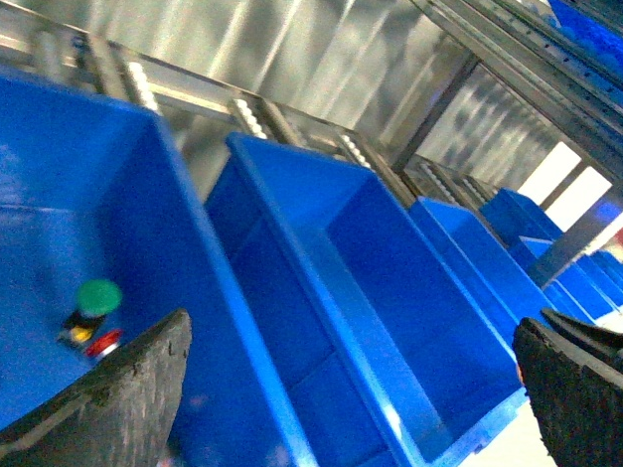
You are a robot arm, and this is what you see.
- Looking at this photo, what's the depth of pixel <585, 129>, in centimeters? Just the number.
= 82.9
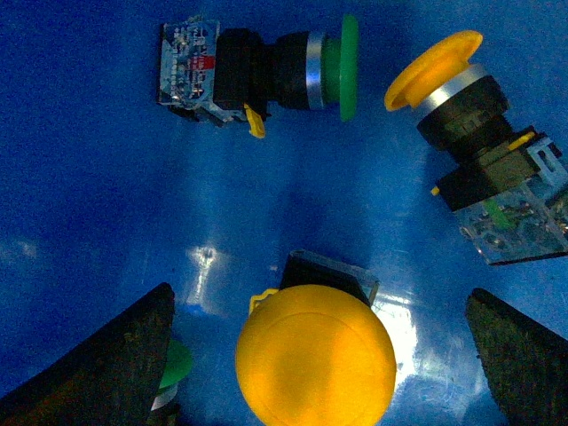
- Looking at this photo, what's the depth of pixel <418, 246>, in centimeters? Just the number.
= 15.4
